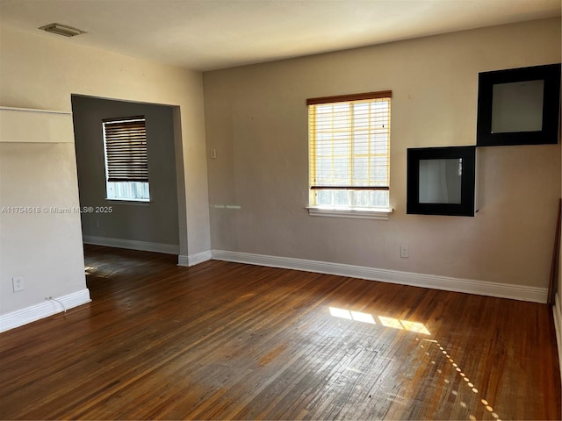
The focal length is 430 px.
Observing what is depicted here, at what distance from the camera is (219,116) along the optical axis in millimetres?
5586

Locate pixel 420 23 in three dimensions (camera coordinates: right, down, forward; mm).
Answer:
(1221, -1645, 3744)

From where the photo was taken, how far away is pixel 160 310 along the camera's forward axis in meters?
4.02

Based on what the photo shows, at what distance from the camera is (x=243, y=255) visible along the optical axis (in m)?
5.69

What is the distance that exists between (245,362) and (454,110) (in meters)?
3.03

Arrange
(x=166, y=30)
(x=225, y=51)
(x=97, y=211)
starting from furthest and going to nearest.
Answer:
(x=97, y=211) > (x=225, y=51) > (x=166, y=30)

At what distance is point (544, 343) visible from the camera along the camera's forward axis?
3102 mm

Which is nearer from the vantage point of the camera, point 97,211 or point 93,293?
point 93,293

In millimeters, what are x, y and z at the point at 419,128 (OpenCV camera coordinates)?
(1402, -832, 4324)

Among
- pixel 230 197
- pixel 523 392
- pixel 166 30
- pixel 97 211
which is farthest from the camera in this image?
pixel 97 211

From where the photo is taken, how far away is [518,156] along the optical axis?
3.89m

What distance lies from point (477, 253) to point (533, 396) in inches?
74.8

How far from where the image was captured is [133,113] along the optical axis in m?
6.41

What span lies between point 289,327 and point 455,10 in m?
2.91

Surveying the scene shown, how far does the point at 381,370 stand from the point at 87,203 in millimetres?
6072

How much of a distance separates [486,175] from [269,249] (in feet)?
8.77

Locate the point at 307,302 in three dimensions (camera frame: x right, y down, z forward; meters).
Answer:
(0.26, 0.89, 4.14)

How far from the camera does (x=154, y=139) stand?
627 cm

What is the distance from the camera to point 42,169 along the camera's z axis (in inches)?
152

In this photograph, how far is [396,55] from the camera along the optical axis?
4371 millimetres

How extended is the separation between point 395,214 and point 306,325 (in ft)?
5.55

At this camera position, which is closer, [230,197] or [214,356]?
[214,356]

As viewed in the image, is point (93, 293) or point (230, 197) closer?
point (93, 293)
